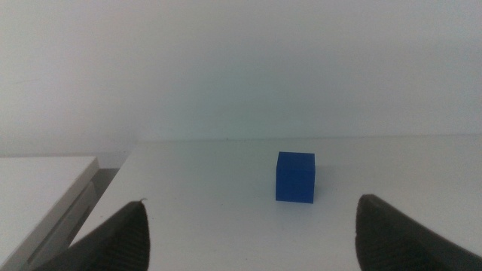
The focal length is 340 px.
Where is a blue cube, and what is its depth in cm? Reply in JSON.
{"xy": [295, 178], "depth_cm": 44.8}
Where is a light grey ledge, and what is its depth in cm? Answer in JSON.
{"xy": [44, 188], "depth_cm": 51.6}
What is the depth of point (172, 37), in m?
0.570
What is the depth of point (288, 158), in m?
0.472
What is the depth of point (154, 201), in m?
0.476
